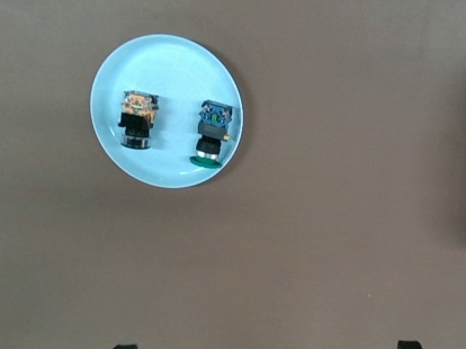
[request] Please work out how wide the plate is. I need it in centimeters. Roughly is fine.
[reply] 19
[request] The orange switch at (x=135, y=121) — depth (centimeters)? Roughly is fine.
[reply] 51
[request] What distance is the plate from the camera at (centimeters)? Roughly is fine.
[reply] 52
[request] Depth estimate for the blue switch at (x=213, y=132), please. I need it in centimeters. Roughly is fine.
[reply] 52
